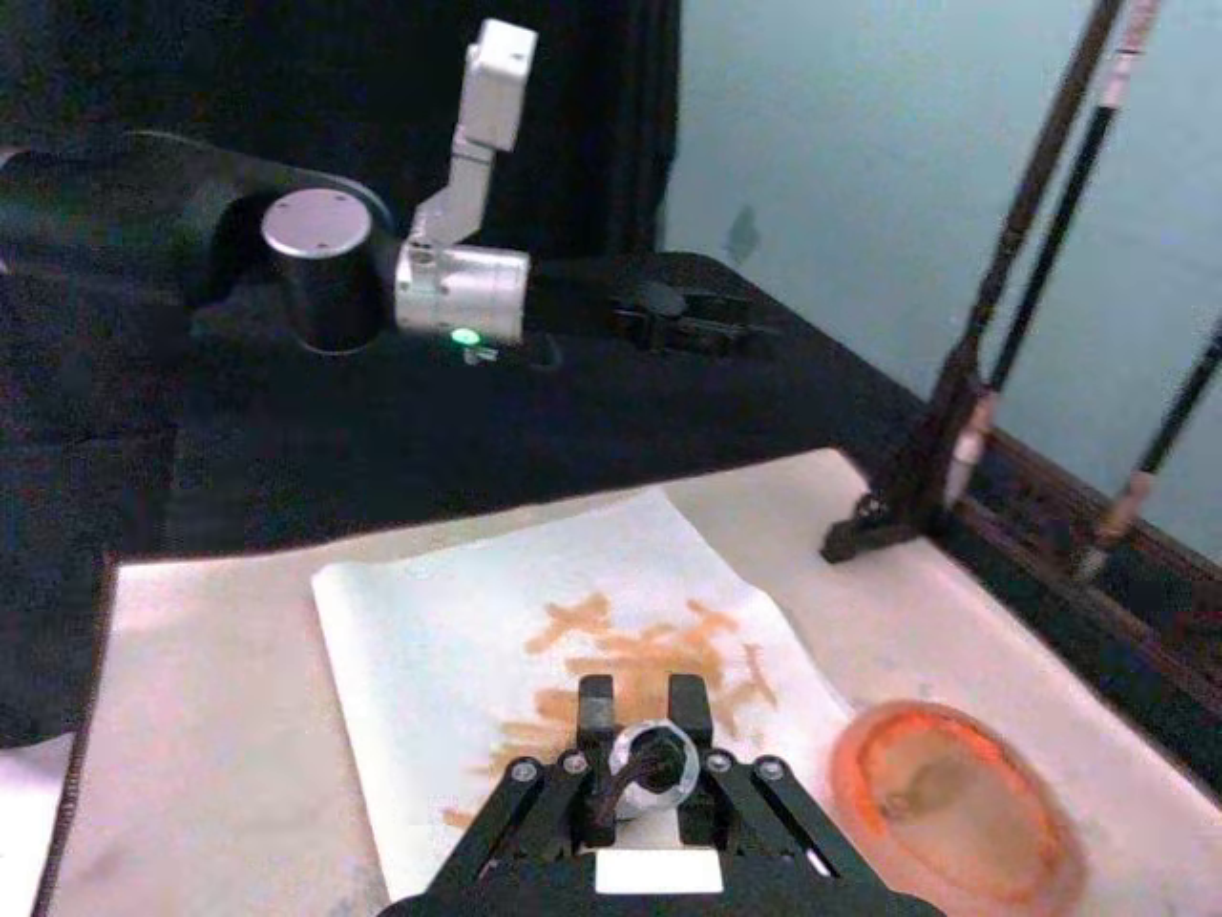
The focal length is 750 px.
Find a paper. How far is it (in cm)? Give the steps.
Position in the image: (461, 648)
Endpoints: (349, 737), (794, 634)
Apparent size = √((794 − 349)² + (737 − 634)²) = 457 px
True size ≈ 22.8 cm
Distance from the camera = focal length × true size / apparent size = 750 × 22.8 / 457 = 37.4 cm
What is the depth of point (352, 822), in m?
0.315
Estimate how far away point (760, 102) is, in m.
0.810
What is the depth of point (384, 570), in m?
0.438
